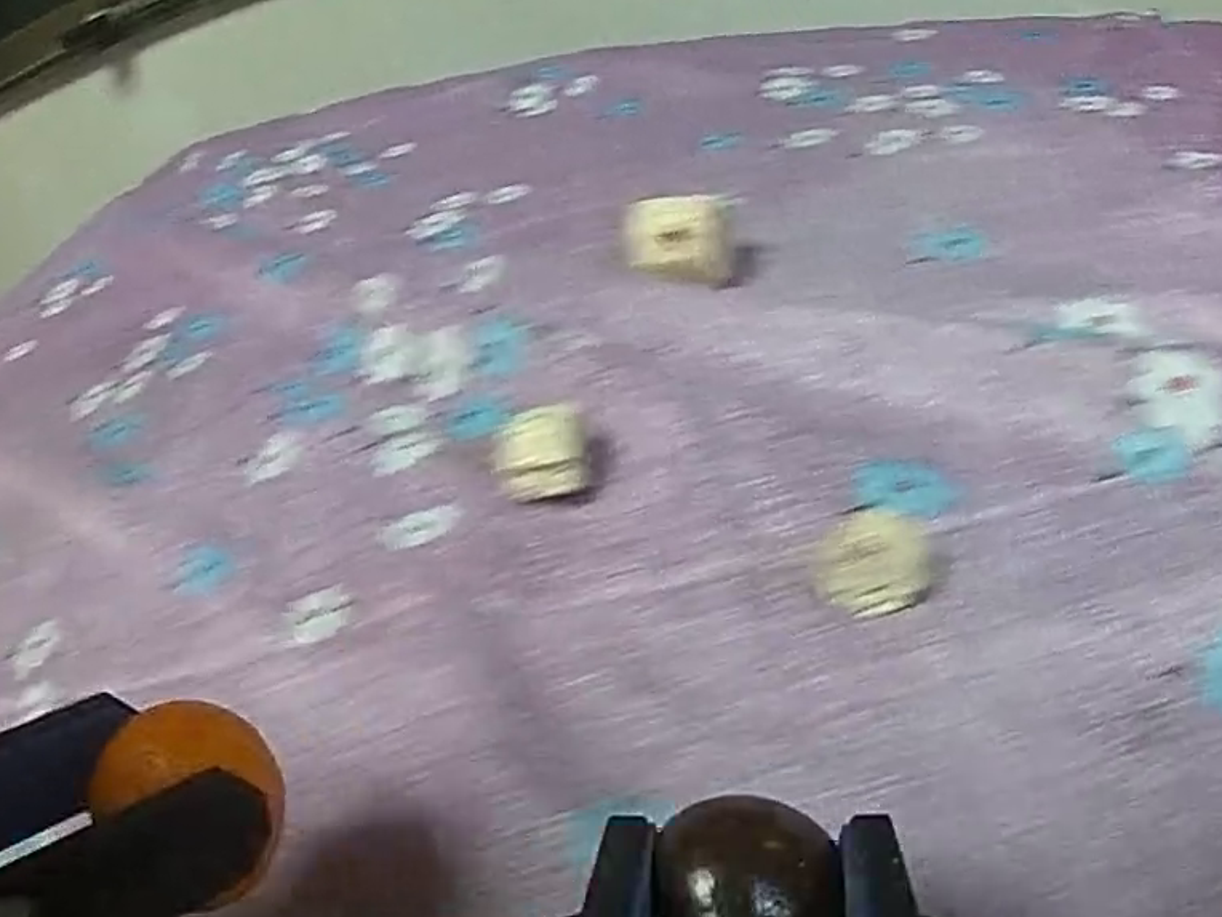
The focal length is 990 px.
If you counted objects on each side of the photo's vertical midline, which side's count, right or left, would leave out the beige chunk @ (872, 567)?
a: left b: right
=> a: left
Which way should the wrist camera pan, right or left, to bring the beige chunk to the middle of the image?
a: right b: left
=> a: right
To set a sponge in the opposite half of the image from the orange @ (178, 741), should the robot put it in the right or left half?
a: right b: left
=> a: right
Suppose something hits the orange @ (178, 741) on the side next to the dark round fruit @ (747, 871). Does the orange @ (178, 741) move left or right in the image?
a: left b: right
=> a: left
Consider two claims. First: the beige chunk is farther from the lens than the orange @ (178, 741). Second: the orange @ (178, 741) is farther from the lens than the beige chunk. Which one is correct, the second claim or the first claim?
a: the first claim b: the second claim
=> a: the first claim
